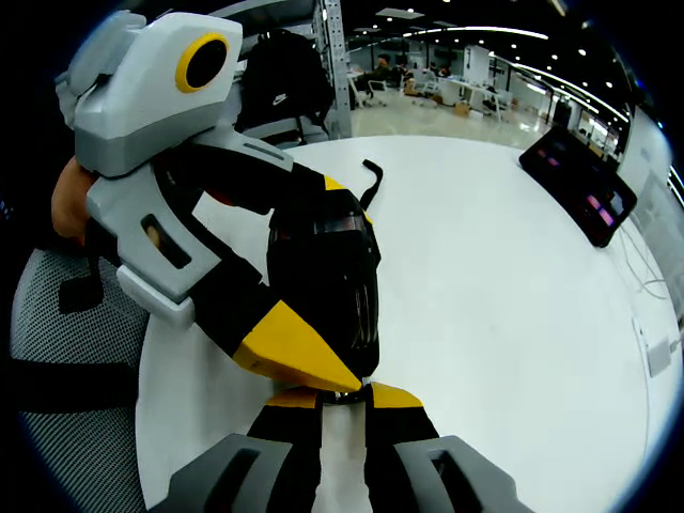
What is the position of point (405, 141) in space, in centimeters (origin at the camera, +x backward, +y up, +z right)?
(-34.3, 23.3, 10.9)

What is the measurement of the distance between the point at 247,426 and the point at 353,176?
11.38 inches

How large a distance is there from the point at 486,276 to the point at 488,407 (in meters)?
0.108

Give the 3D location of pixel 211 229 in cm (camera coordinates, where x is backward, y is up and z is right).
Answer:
(-24.7, 5.5, -16.7)

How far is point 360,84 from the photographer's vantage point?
9.551ft

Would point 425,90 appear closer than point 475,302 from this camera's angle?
No

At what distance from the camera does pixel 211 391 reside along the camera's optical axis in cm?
13.0

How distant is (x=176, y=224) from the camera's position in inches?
2.50

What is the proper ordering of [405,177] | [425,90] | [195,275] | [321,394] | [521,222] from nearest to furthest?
[195,275] < [321,394] < [521,222] < [405,177] < [425,90]

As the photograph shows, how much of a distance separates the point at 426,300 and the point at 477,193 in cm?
17.7

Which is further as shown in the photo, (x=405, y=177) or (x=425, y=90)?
(x=425, y=90)

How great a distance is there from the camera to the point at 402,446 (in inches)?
2.00

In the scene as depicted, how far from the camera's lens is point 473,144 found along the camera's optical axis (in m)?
0.342

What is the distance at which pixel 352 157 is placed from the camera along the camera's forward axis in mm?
314

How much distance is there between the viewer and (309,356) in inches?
2.69

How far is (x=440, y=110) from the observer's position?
2643 mm

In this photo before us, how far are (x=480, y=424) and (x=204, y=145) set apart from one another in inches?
9.07
